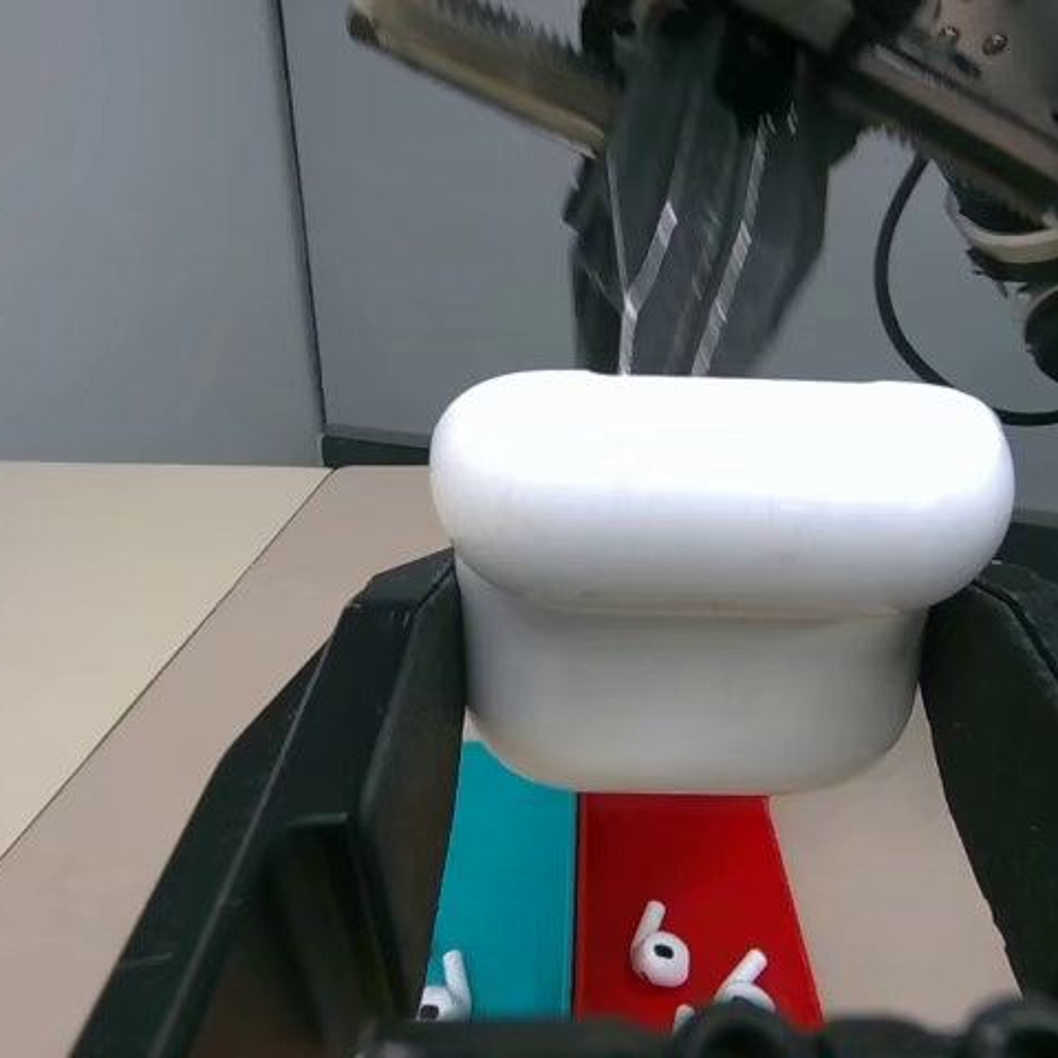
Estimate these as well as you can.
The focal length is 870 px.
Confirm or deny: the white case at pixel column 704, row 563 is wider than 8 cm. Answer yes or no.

no

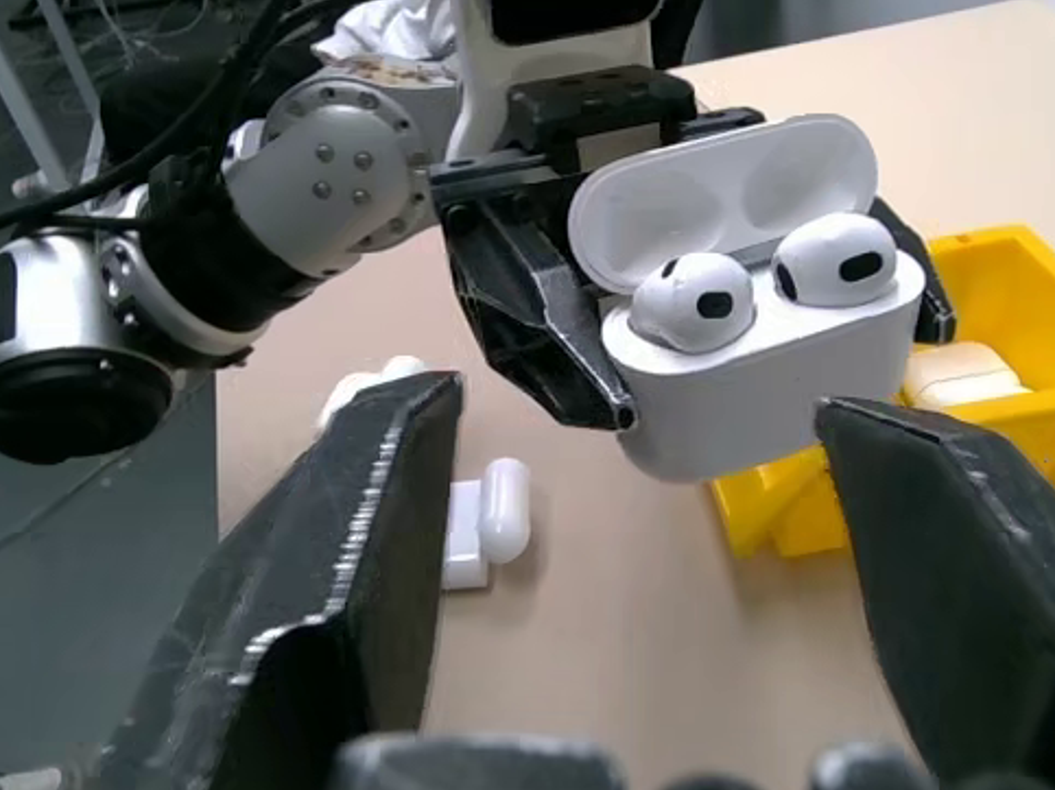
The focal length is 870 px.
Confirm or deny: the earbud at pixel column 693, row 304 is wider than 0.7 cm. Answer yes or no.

yes

